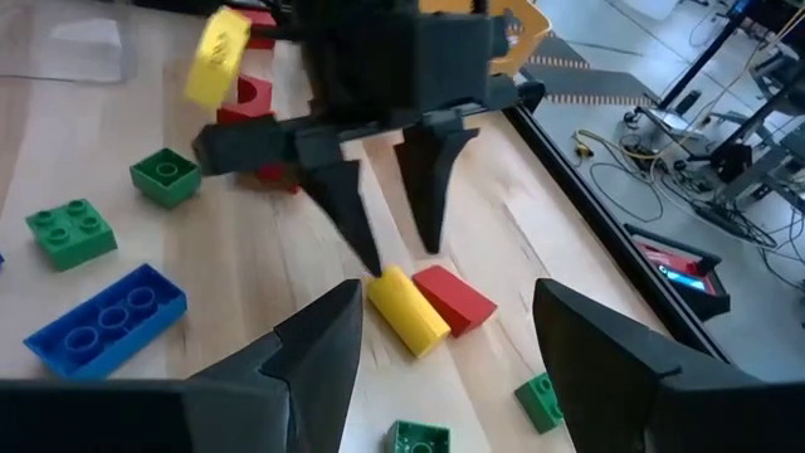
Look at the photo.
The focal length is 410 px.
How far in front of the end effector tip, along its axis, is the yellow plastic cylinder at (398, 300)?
14.4 centimetres
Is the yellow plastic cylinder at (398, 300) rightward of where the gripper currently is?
nope
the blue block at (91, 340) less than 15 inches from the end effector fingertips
yep
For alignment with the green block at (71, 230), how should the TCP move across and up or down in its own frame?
21.2 centimetres left, then 3.0 centimetres down
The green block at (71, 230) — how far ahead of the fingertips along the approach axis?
12.8 centimetres
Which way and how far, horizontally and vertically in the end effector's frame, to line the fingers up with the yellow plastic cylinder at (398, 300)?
1.8 centimetres left, then 8.5 centimetres down
